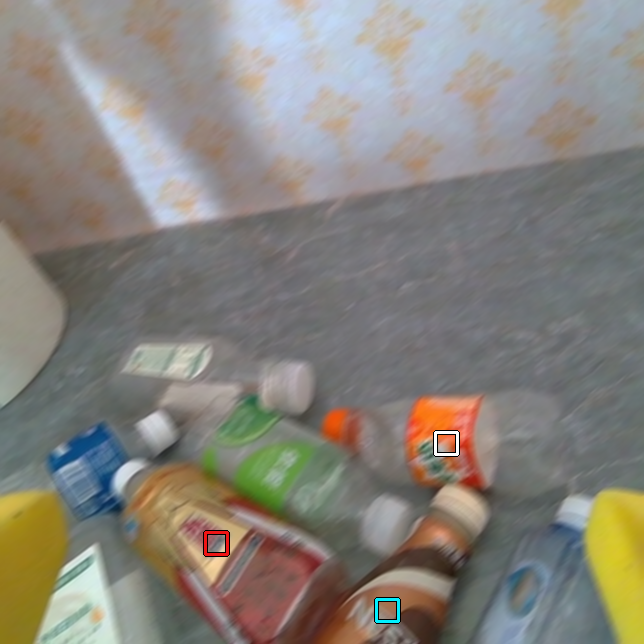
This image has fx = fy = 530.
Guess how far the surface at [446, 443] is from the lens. 30.7 cm.
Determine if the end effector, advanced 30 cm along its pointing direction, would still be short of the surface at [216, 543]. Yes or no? No.
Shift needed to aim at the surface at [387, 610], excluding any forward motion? Right: 3.1 cm, down: 17.2 cm.
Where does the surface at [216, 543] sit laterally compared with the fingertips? Left: 6.1 cm.
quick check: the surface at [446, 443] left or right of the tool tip Right.
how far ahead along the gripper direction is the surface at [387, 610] 10.0 cm.
